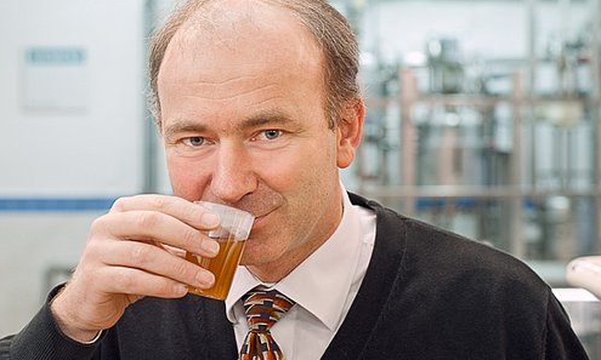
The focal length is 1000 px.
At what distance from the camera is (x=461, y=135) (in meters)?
5.23

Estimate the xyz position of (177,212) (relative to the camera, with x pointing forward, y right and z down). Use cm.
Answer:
(106, -13, 3)

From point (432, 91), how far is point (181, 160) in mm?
4025

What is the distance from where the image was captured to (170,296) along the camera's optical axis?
1085 millimetres

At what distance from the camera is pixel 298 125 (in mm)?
1240

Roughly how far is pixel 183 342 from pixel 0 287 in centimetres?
446

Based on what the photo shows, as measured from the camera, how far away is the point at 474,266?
4.70 feet

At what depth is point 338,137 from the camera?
1.39 metres

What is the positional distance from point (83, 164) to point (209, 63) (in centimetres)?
463

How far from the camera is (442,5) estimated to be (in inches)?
232

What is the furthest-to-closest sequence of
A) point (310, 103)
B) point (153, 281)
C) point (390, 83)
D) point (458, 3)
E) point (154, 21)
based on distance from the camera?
point (458, 3) → point (390, 83) → point (154, 21) → point (310, 103) → point (153, 281)

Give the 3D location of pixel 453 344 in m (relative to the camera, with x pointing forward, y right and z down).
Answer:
(1.37, 0.21, 0.22)

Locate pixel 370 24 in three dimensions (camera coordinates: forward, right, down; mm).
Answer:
(5501, 386, -852)

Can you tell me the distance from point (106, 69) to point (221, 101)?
4.64m

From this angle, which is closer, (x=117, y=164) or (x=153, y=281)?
(x=153, y=281)

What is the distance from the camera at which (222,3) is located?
1287 mm

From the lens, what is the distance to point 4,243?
570 centimetres

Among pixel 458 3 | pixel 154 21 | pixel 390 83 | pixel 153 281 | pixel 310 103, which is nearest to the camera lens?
pixel 153 281

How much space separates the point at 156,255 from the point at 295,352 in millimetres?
368

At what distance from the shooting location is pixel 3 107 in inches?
223

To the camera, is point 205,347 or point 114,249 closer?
point 114,249

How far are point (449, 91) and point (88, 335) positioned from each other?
13.5ft

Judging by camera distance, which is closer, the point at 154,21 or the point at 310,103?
the point at 310,103
